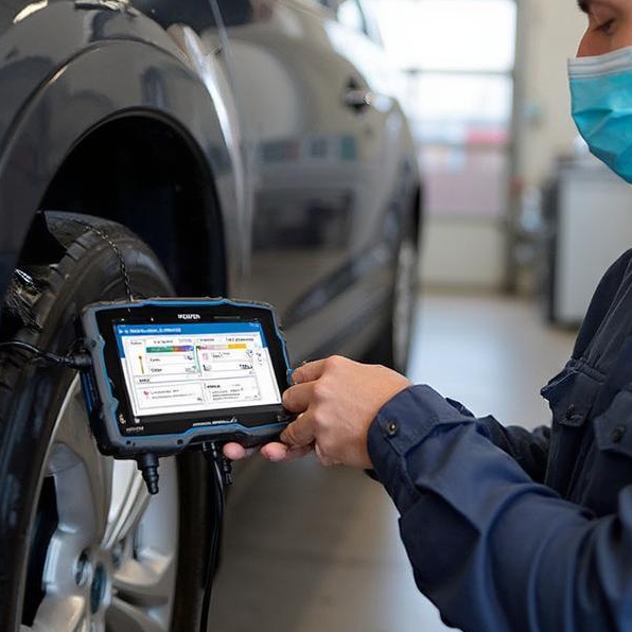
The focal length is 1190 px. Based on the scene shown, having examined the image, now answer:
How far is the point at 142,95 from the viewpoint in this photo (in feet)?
4.14

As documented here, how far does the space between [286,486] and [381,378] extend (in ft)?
7.24

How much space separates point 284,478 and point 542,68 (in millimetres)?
6128

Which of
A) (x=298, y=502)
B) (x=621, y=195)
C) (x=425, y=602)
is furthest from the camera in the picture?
(x=621, y=195)

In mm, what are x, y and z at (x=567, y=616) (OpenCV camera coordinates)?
(155, 185, 742)

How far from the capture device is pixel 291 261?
1.98 metres

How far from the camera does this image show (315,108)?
2146 millimetres

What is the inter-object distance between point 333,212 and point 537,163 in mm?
6741

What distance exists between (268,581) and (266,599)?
0.10m

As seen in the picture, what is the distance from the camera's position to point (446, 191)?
9.02 m

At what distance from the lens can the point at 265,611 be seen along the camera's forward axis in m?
2.26

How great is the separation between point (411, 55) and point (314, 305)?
273 inches

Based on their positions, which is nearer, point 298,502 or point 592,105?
point 592,105

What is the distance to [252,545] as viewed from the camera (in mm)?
2624

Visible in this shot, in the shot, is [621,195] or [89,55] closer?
[89,55]

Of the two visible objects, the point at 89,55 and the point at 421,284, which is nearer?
the point at 89,55

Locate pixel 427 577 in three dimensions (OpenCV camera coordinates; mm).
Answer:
(79, 184, 850)

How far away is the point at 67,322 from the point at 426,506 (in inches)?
16.0

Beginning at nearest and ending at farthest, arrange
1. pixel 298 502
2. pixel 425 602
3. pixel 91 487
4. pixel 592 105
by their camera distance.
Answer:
pixel 592 105 < pixel 91 487 < pixel 425 602 < pixel 298 502

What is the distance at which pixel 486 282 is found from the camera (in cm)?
897

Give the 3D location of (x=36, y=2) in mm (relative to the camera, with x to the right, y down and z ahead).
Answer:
(-244, -274, 1038)

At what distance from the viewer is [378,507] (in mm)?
2938

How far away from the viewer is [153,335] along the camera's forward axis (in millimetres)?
1049
